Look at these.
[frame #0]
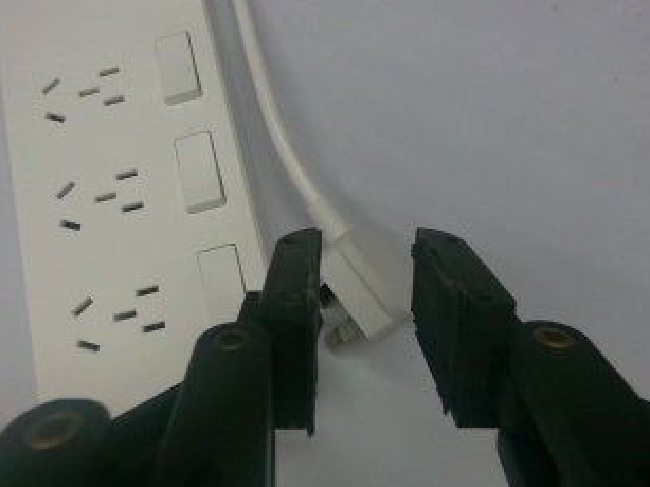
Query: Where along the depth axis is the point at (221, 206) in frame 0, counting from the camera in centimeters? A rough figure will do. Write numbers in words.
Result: sixteen centimetres
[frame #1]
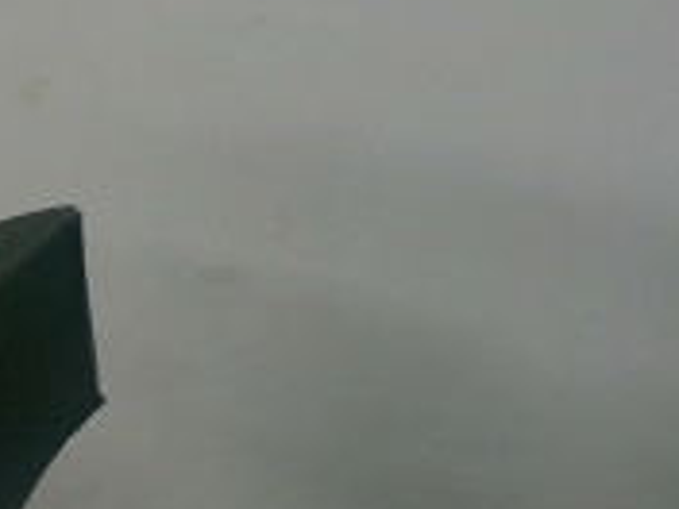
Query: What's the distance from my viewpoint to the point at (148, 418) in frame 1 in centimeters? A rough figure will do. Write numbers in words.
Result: thirteen centimetres
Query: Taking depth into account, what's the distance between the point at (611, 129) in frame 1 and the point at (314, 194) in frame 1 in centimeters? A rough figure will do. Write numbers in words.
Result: five centimetres
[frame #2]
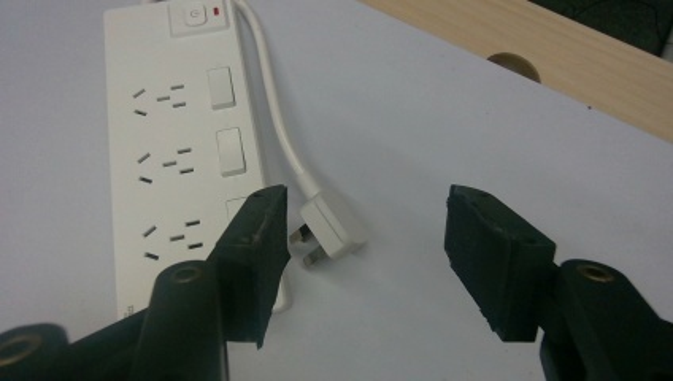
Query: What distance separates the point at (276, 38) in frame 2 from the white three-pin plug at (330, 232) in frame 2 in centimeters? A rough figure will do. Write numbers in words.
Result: sixteen centimetres
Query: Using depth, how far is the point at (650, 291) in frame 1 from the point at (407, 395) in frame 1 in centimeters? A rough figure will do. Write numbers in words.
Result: four centimetres
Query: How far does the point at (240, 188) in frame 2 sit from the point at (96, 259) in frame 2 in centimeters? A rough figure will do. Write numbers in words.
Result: ten centimetres
